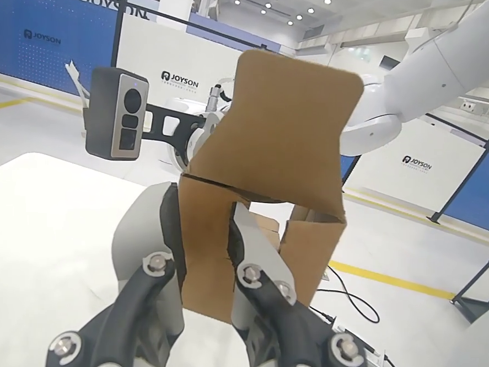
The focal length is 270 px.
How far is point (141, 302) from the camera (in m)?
0.079
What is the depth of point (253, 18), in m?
5.610
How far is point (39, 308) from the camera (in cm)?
31.1
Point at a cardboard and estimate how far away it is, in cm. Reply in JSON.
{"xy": [273, 148], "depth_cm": 9.9}
